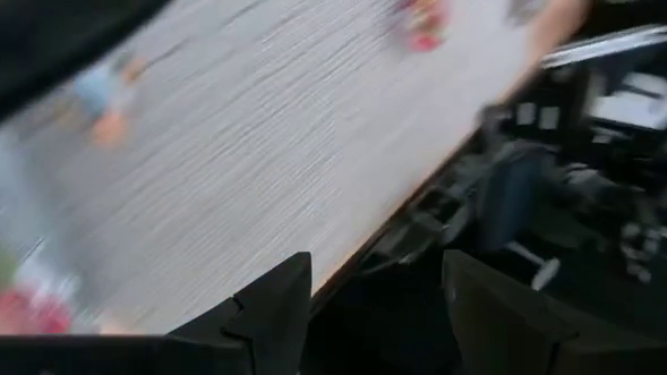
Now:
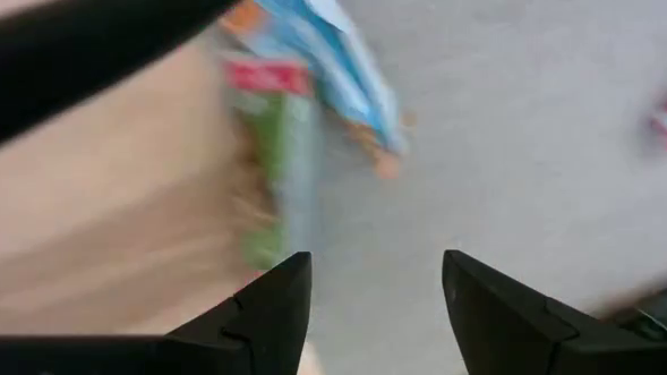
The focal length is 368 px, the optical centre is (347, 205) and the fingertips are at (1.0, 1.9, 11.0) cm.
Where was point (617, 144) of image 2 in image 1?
[370, 48]
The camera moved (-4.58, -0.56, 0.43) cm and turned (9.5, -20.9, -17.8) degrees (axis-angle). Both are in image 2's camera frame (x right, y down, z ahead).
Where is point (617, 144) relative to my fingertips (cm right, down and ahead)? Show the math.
Same point in image 1: (370, 48)
Lens distortion: small
With the camera's turn undone = (370, 48) rotated by (-9.5, 20.9, 17.8) degrees = (550, 139)
Disparity in x = 550 - 617 = -67 px
Pixels from centre = 550 - 347 = 203 px
Depth = (focal length * move right - pixels from centre * move ahead) / disparity = (368 * (-4.58) - 203 * 0.43) / (-67) = (-1685.44 - 87.29) / (-67) = -1772.73 / (-67) = 26.5 cm
Right of the camera ~ 19.7 cm
Down from the camera ~ -4.5 cm
Offset = (right, down, depth) - fingertips = (19.7, -4.5, 26.5) - (1.0, 1.9, 11.0) = (18.7, -6.4, 15.5) cm
Would closing now pinch that exact spot? no
